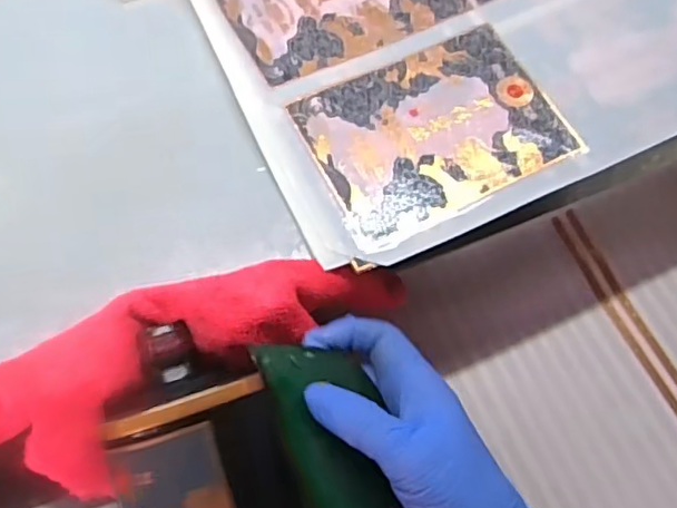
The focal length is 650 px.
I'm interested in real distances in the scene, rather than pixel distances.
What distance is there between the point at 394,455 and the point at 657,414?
249mm

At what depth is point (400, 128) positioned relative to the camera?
14.52 inches

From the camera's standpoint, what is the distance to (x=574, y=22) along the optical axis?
0.42 m

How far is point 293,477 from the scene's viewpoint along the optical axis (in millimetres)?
277

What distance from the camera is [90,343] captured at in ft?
0.91

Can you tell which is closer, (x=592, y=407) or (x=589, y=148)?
(x=589, y=148)

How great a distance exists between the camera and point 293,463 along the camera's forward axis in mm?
279

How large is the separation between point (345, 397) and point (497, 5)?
0.26 meters

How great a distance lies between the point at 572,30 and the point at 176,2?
9.28 inches

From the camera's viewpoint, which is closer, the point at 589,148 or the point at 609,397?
the point at 589,148

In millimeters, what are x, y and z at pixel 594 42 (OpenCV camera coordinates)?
(149, -123, 412)

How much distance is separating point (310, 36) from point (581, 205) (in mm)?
238

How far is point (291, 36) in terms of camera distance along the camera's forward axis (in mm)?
387

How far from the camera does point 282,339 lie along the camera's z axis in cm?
30.8

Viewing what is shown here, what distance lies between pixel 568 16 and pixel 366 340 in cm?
24.3

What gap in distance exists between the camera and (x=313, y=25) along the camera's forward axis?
15.49 inches

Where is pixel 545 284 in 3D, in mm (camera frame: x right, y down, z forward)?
(142, 23, 472)

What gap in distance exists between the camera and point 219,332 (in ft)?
0.95

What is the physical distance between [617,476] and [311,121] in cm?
29.1

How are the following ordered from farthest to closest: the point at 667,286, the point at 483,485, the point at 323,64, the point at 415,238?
the point at 667,286
the point at 323,64
the point at 415,238
the point at 483,485

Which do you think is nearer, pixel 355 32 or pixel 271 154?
pixel 271 154

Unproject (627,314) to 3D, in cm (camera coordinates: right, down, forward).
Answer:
(19.8, 4.3, 47.2)

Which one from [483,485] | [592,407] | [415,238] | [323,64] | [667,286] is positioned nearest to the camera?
[483,485]
